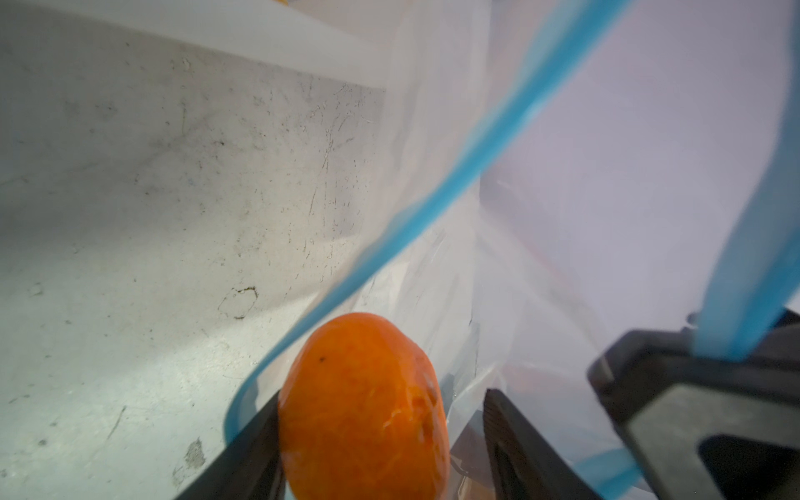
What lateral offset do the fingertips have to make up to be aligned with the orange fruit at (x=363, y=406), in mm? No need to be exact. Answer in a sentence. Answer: That's 7 millimeters left.
